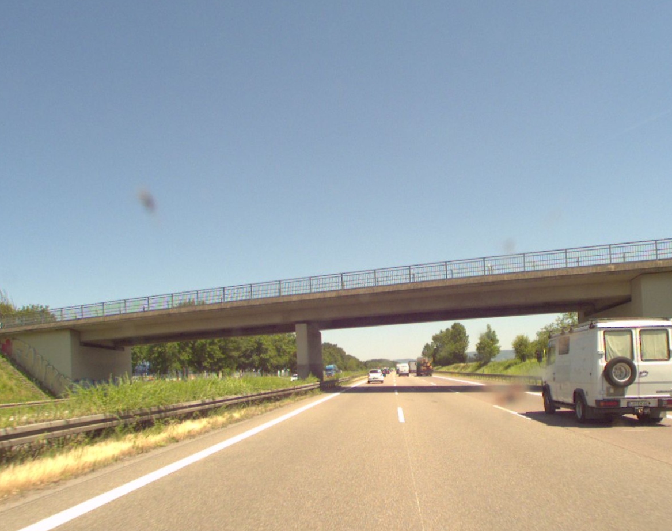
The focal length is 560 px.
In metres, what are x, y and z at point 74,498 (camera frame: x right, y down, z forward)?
(-3.30, 2.90, 6.91)

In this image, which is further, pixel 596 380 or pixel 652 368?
pixel 596 380

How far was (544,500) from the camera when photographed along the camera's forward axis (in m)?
5.83

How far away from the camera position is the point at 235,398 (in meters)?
19.9

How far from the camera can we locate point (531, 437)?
11149 mm

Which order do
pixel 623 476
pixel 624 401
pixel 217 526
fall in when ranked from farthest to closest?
pixel 624 401 > pixel 623 476 > pixel 217 526

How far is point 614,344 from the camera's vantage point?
12.2 meters

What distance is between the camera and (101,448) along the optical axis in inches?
417

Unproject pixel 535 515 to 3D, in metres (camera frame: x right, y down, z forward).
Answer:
(2.05, 2.50, 5.26)

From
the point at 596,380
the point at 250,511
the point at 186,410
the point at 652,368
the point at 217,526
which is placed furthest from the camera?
the point at 186,410

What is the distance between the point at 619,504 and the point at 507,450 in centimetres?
420

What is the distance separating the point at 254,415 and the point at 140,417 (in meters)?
6.94

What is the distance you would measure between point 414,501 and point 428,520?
73cm

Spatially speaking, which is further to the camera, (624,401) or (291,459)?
(624,401)

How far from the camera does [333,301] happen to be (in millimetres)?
38690

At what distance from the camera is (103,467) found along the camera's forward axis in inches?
368

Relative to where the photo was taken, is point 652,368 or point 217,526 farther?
point 652,368

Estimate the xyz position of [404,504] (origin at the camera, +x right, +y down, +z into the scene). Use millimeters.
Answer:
(762, 2602, 5808)

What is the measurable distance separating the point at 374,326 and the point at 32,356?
30562mm

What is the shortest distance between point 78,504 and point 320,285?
106 ft

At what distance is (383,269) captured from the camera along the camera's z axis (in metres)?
37.0

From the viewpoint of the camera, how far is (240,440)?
12267 millimetres

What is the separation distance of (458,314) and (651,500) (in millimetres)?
37743
